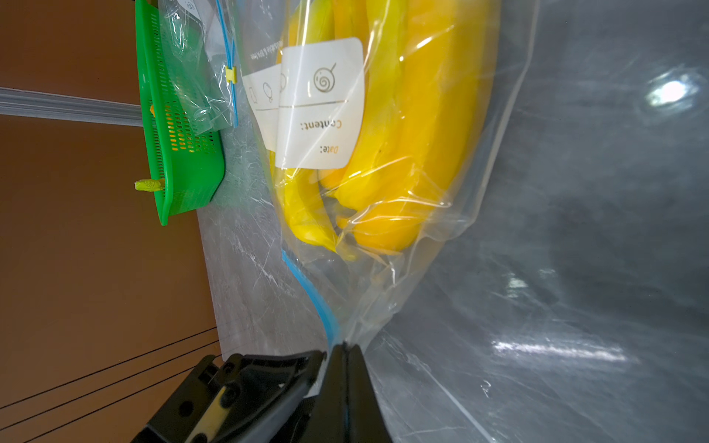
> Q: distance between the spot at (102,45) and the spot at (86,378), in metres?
0.697
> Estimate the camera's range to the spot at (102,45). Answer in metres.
0.567
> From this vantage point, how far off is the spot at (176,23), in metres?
0.387
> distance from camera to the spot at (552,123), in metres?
0.107
